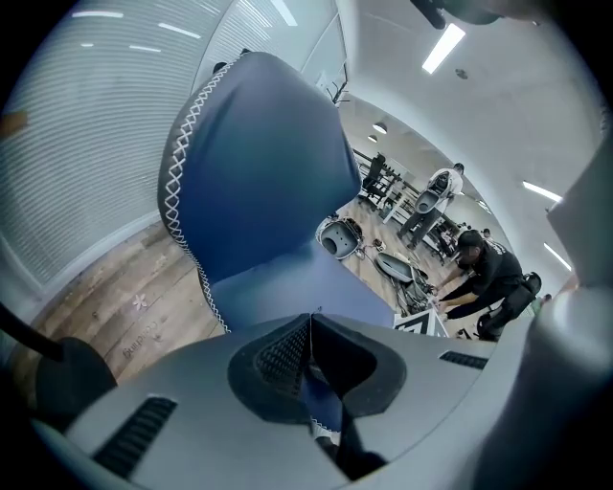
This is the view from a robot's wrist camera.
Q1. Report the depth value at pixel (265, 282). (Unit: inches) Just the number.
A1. 12.0

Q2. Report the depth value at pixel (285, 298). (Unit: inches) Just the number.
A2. 11.9

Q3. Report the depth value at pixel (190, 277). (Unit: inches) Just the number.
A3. 23.4

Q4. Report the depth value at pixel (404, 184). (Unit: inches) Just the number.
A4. 119.0

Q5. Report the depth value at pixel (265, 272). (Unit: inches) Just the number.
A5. 12.7

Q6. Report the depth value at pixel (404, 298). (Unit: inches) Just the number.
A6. 45.7

